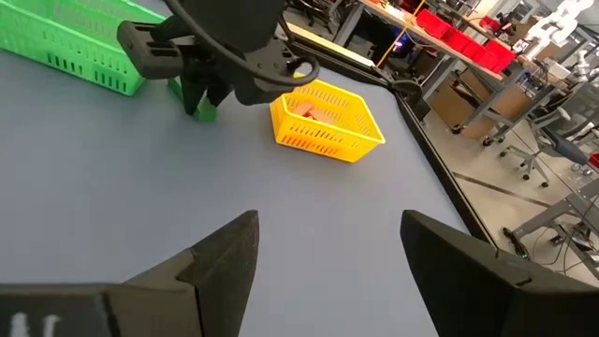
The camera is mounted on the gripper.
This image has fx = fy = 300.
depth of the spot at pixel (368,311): 28.0 cm.
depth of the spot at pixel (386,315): 28.5 cm.
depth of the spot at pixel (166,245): 23.5 cm.
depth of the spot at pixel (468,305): 7.0 cm.
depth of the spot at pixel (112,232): 22.3 cm.
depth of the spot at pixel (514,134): 382.3 cm.
